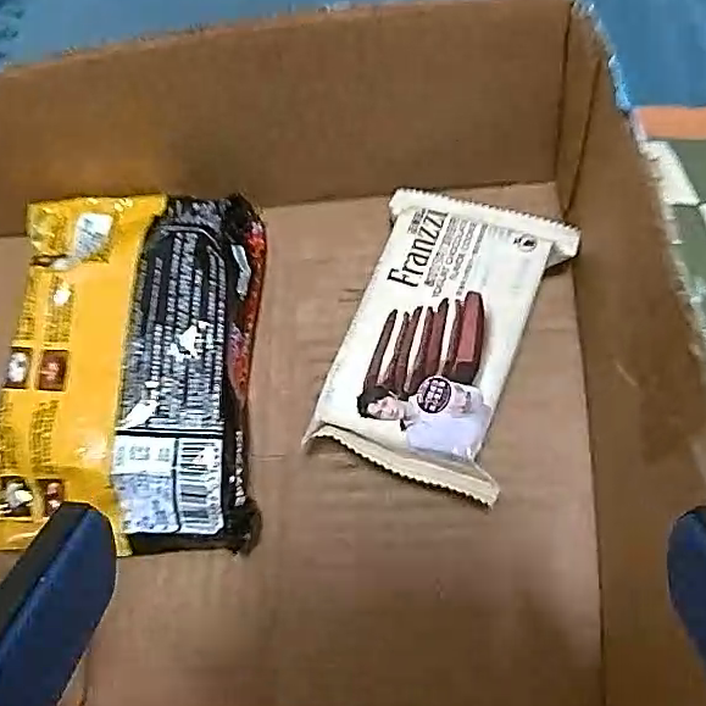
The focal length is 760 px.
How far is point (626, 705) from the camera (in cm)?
20.9
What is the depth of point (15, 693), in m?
0.072
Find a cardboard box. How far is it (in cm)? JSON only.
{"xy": [404, 651], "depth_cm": 25.1}
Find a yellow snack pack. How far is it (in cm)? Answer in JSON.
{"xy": [126, 388], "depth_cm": 28.2}
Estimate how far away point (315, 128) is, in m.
0.310
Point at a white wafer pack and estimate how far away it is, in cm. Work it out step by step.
Position in the image: (410, 393)
Edge pixels: (358, 309), (512, 360)
Span in pixels = √((512 - 358)² + (360 - 309)²) = 162 px
True span ≈ 6.1 cm
Depth = focal length × true span / span in pixels = 760 × 6.1 / 162 = 28.6 cm
